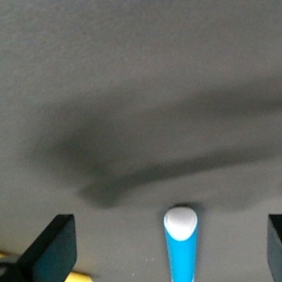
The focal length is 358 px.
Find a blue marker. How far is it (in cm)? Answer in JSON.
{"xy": [180, 253], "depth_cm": 17.9}
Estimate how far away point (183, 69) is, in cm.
9.6
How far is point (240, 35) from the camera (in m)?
0.088
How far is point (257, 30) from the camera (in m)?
0.087
